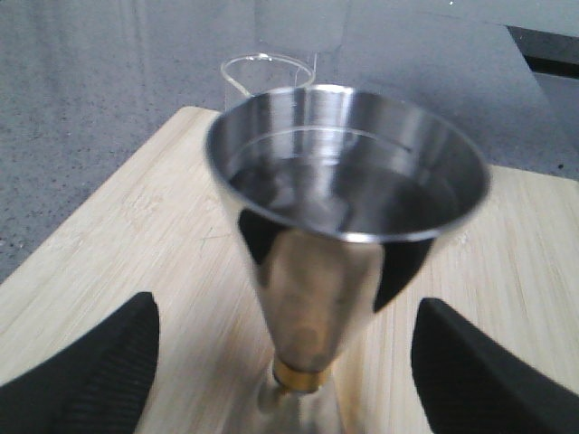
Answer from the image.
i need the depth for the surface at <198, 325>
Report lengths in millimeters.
180 mm
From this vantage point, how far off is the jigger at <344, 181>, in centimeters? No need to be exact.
13 cm
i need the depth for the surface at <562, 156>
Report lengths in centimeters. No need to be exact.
36 cm
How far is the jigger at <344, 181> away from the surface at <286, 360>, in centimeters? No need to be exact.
5 cm
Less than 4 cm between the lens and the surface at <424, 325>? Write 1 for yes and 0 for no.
0
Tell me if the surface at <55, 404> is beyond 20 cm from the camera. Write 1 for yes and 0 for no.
0
